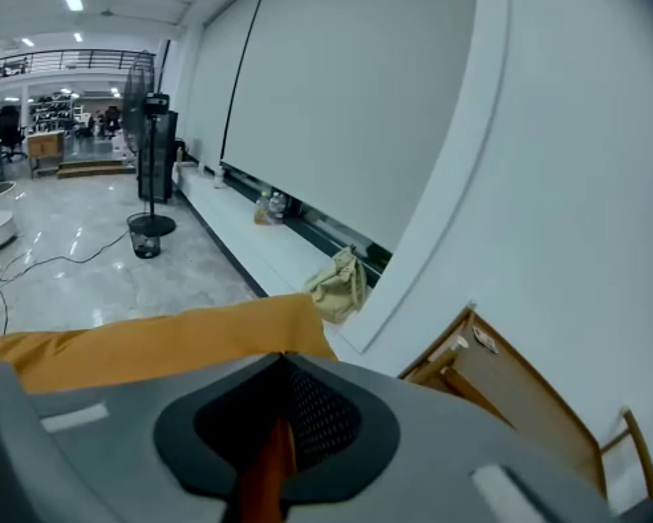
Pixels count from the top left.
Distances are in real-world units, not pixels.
Query: Length of the straight line joining point (296,247) and point (283,287)? Roughly is fine.
Result: Approx. 253 mm.
Query: Depth estimate for point (283,287), please. Roughly is fine.
Result: Approx. 990 mm.
Query: Compare the depth of point (405,283) and point (232,145). Which is farther?
Result: Point (232,145).
